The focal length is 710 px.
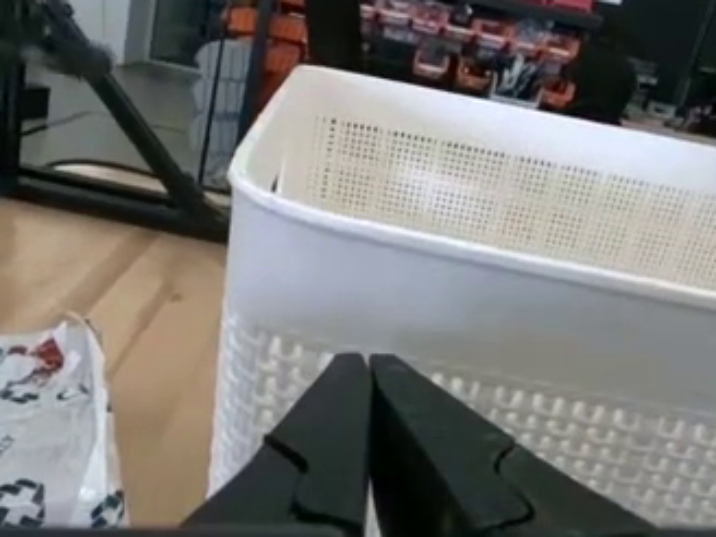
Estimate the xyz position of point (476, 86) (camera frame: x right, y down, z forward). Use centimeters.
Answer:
(33.8, -53.0, 209.1)

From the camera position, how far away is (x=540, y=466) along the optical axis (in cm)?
7.1

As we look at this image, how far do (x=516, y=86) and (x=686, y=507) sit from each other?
2066 mm

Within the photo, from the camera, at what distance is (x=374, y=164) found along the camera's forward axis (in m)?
0.380

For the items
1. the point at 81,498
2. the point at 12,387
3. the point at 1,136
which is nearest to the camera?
the point at 81,498

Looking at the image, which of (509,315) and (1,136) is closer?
(509,315)

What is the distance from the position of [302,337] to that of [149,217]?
0.616 meters

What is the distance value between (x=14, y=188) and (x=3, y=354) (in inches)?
15.60

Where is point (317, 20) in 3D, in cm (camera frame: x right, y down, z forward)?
(-3.9, -22.7, 64.6)

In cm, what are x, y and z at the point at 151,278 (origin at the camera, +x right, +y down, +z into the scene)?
(-17.5, 0.8, 58.7)

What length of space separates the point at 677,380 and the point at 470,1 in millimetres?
2069

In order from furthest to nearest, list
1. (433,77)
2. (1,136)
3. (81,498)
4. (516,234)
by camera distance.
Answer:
(433,77) → (1,136) → (516,234) → (81,498)

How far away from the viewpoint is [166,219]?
698 millimetres

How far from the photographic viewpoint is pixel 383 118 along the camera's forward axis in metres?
0.376

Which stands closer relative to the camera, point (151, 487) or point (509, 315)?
point (509, 315)

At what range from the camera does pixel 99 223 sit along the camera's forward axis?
26.74 inches

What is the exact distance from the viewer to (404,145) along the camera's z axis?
381mm

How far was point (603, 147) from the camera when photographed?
1.284ft

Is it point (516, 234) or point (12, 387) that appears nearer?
point (12, 387)

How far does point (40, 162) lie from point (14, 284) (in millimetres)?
333

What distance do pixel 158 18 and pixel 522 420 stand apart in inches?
187.03

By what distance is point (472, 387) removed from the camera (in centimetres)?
12.2

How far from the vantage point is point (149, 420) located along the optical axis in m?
0.407
